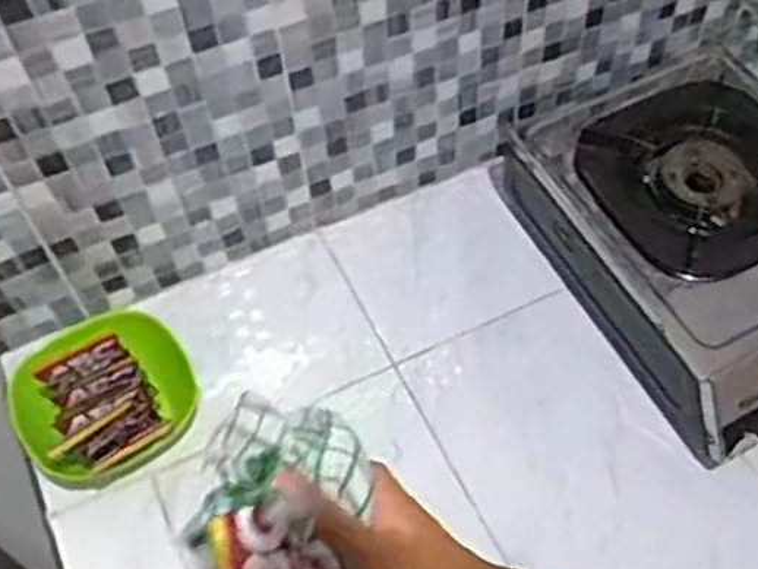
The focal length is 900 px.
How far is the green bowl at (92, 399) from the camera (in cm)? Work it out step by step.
Edge pixels: (20, 443), (184, 351)
True span ≈ 16.7 cm
Span in the image = √((184 − 20)² + (443 − 351)²) = 188 px
Depth = focal length × true span / span in the image = 900 × 16.7 / 188 = 79.9 cm
